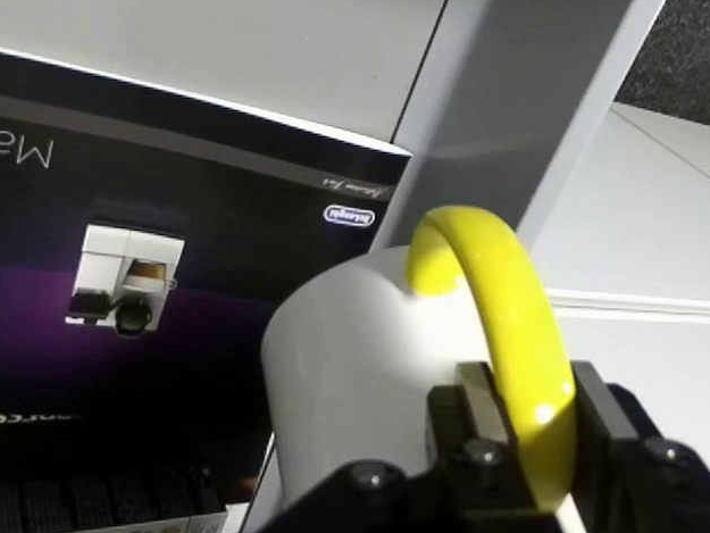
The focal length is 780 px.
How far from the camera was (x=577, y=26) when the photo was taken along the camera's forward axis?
0.253 metres

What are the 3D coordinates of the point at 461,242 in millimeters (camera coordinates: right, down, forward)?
(24, -5, 174)

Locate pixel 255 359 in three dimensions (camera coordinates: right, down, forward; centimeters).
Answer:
(-4.4, 4.2, 34.5)

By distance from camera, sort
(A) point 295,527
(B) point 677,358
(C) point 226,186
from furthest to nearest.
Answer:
(B) point 677,358, (C) point 226,186, (A) point 295,527

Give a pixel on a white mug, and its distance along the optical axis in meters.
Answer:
(345, 361), 0.194 meters

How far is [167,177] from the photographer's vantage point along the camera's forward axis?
27.9 centimetres

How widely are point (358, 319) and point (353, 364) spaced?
0.012 meters

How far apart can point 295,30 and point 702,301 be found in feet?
1.367

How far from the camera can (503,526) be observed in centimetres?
9.7

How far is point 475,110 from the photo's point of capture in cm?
29.0

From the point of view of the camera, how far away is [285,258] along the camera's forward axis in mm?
318

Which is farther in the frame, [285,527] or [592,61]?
[592,61]

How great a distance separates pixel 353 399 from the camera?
0.613 ft

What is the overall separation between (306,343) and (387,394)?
0.033 m

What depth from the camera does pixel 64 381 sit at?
1.031 ft

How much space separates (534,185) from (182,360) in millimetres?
164

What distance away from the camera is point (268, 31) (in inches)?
10.58

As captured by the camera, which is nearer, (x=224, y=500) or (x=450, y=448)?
(x=450, y=448)
